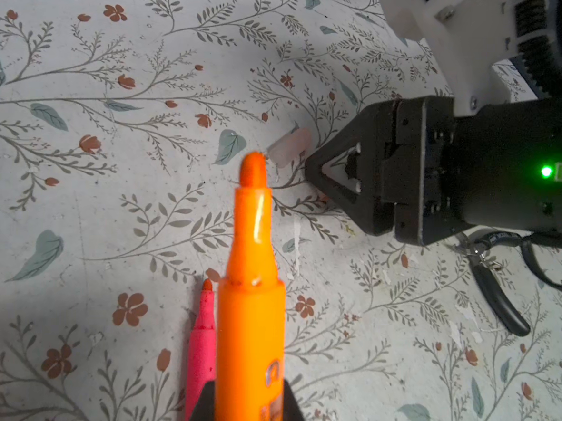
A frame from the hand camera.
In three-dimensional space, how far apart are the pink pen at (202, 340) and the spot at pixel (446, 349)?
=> roughly 186 mm
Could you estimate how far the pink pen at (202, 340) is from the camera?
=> roughly 153 mm
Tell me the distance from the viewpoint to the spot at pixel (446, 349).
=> roughly 247 mm
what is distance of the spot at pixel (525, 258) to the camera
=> roughly 340 mm
